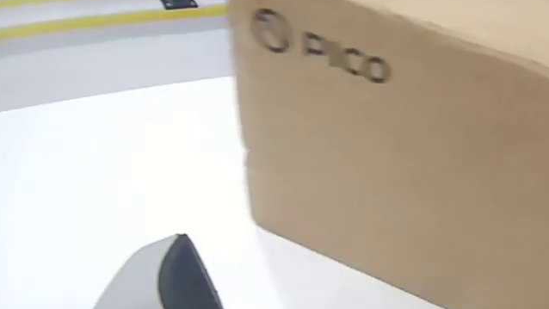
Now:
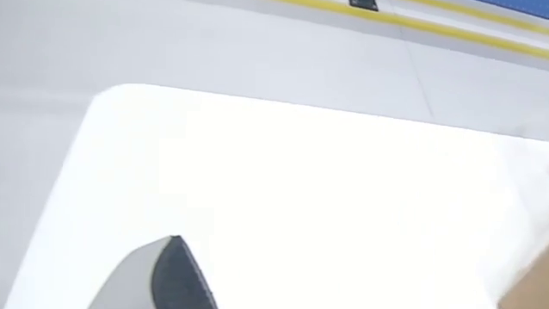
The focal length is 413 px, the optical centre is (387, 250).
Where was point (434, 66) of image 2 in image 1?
hidden
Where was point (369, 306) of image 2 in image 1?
[87, 286]
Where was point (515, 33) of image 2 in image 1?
out of view
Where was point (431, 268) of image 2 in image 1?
[165, 226]
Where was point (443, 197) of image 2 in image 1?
[180, 152]
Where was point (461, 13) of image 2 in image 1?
out of view
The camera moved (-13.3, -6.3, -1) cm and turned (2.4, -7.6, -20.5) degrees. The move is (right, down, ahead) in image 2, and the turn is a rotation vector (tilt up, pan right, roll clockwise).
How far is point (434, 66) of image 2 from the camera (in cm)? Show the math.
Match in image 1: hidden, so can't triangulate
Depth by eye ≈ 177.5 cm
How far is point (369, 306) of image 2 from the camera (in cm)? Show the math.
Match in image 1: (87, 286)
Lens distortion: too large to triangulate
Depth by eye ≈ 26.9 cm
